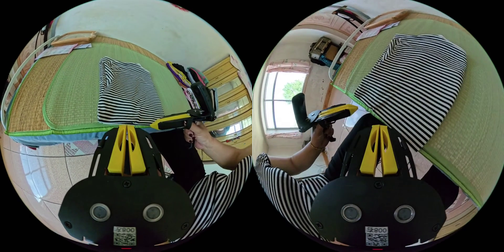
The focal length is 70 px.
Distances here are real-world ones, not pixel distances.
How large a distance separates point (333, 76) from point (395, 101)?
0.81m

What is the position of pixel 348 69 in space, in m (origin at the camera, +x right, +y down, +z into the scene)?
(-0.262, -0.495, 0.469)

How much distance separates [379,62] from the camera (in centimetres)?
26.7

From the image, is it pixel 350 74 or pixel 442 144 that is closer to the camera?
pixel 442 144

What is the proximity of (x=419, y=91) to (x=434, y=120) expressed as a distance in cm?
10.1

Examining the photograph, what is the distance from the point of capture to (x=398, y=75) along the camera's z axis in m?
0.23

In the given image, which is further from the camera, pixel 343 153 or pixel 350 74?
pixel 350 74

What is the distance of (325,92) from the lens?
2.34m

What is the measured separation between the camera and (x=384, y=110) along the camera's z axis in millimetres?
261

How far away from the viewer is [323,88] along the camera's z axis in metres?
2.15

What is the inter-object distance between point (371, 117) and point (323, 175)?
0.44 meters

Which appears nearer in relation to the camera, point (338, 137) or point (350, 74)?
point (350, 74)

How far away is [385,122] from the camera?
0.26m

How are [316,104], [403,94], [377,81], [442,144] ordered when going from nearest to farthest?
[442,144] → [403,94] → [377,81] → [316,104]

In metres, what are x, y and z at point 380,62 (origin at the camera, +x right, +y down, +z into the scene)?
(0.004, -0.305, 0.265)

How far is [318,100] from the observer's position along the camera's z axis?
2.31m

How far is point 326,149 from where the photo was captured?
298.1cm

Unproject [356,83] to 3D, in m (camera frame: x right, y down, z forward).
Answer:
(-0.137, -0.262, 0.380)

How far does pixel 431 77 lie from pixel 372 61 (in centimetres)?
32.9

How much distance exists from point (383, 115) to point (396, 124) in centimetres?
6.4

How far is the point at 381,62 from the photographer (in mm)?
261

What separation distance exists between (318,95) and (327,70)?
3.361 ft

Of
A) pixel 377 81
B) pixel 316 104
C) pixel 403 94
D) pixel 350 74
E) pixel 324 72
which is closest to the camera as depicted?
pixel 403 94
